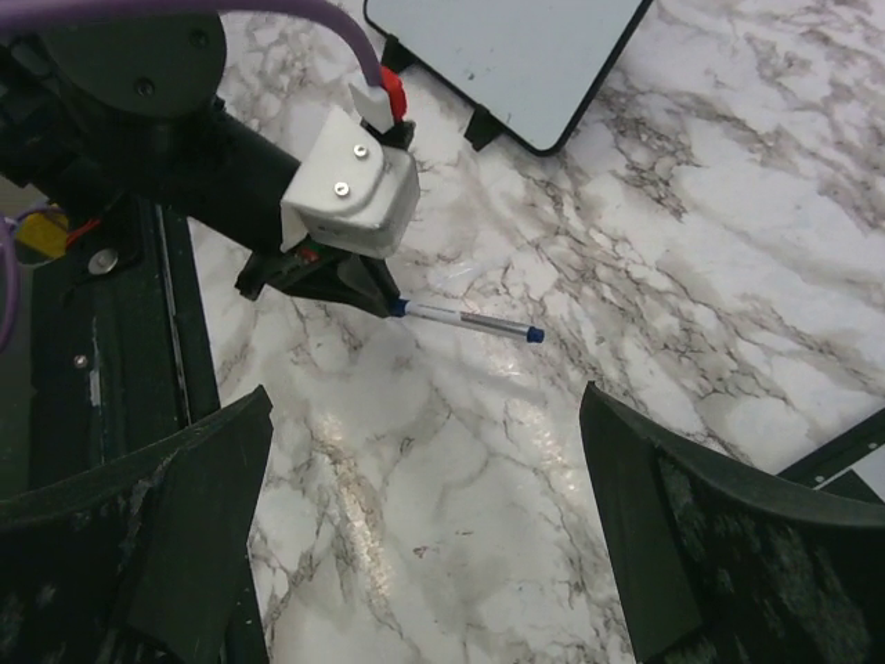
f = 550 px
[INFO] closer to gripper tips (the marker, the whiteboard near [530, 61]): marker
